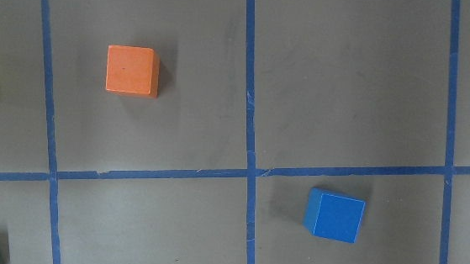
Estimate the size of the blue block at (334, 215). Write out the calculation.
Actual size ≈ 6.1 cm
Edge pixels: (306, 210), (360, 221)
Apparent size = √((360 - 306)² + (221 - 210)²) = 55 px
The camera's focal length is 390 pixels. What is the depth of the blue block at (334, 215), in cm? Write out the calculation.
Distance from the camera = focal length × actual size / apparent size = 390 × 6.1 / 55 = 43.3 cm
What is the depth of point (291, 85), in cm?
46.4
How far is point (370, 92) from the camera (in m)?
0.461
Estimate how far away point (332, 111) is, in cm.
46.5
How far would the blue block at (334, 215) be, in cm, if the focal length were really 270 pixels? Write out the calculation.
Distance from the camera = focal length × actual size / apparent size = 270 × 6.1 / 55 = 29.9 cm
